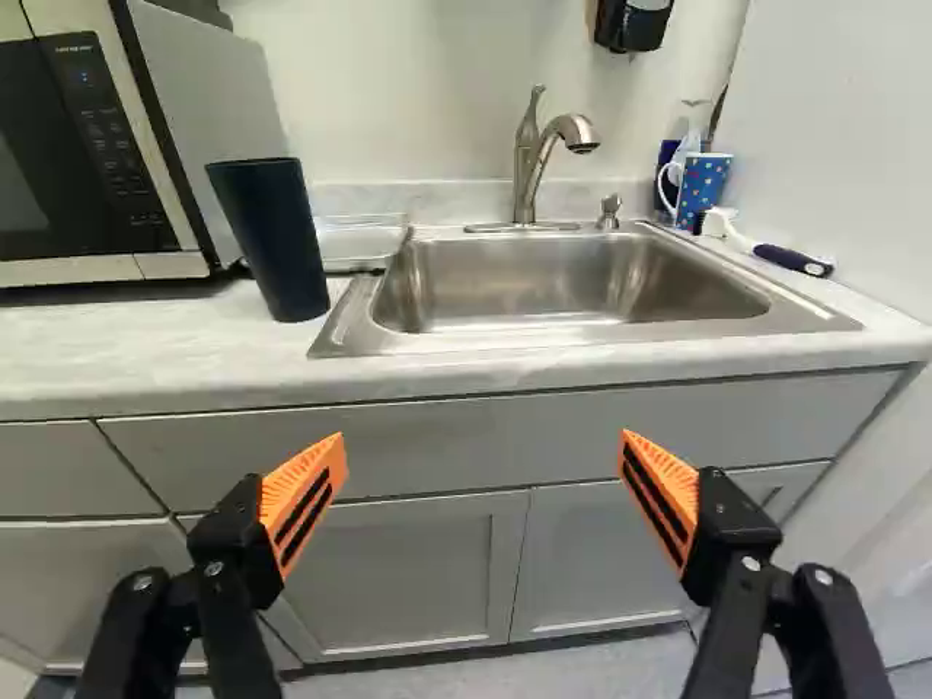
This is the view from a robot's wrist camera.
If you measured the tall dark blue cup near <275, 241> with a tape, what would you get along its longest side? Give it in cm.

My estimate is 17.0 cm.

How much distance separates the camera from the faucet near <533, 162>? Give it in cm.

That's 65.3 cm.

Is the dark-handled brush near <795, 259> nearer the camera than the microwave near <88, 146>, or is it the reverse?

I'd say the microwave.

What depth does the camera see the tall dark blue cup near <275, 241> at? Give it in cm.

36.6 cm from the camera.

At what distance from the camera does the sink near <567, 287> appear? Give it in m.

Looks like 0.784 m.

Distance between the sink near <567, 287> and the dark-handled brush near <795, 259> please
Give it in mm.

Around 389 mm.

